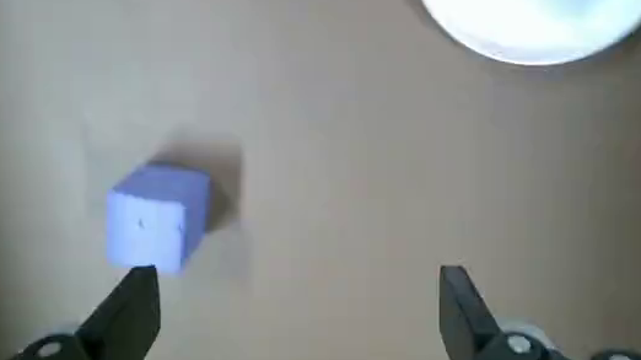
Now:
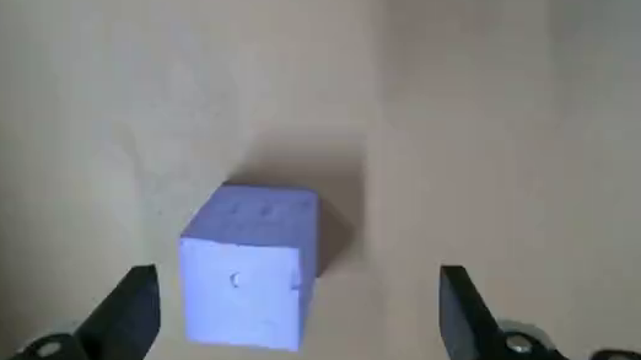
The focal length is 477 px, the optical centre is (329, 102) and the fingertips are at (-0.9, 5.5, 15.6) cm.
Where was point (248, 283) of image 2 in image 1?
[151, 225]
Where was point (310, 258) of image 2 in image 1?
[198, 216]
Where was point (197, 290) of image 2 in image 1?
[117, 226]
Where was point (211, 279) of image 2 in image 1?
[127, 221]
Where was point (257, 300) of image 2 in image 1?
[155, 237]
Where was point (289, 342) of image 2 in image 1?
[173, 266]
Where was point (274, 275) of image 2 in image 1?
[168, 221]
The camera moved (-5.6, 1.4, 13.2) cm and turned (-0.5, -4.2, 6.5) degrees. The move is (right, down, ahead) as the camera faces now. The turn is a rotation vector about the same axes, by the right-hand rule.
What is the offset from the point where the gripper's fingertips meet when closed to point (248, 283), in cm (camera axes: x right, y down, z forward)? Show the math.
In image 1: (151, 225)
Lens distortion: small
With the camera's turn undone = (151, 225) rotated by (0.5, 4.2, -6.5) degrees = (204, 235)
Shift in y = 235 - 283 = -48 px
Pixels from centre = 235 - 102 = 133 px
Depth = (focal length × move down - pixels from centre × move ahead) / shift = (477 × 1.4 - 133 × 13.2) / (-48) = (667.8 - 1755.6) / (-48) = -1087.8 / (-48) = 22.7 cm
Right of the camera = (x - centre x) × depth / focal length = (248 - 329) × 22.7 / 477 = -3.9 cm
Down from the camera = (y - centre y) × depth / focal length = (283 - 102) × 22.7 / 477 = 8.6 cm
From the fingertips = (right, down, depth) - fingertips = (-3.9, 8.6, 22.7) - (-0.9, 5.5, 15.6) = (-3.0, 3.1, 7.1) cm
Would the fingertips close on that exact spot? no
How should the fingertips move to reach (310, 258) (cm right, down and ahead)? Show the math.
In image 1: (198, 216)
Lens distortion: small
With the camera's turn undone = (198, 216) rotated by (0.5, 4.2, -6.5) degrees = (248, 222)
Shift in x = 248 - 310 = -62 px
Pixels from centre = 248 - 329 = -81 px
Depth = (focal length × move right - pixels from centre × move ahead) / shift = (477 × (-5.6) - (-81) × 13.2) / (-62) = (-2671.2 - (-1069.2)) / (-62) = -1602 / (-62) = 25.8 cm
Right of the camera = (x - centre x) × depth / focal length = (310 - 329) × 25.8 / 477 = -1.0 cm
Down from the camera = (y - centre y) × depth / focal length = (258 - 102) × 25.8 / 477 = 8.4 cm
From the fingertips = (right, down, depth) - fingertips = (-1.0, 8.4, 25.8) - (-0.9, 5.5, 15.6) = (-0.1, 2.9, 10.2) cm
Would the fingertips close on that exact spot? no
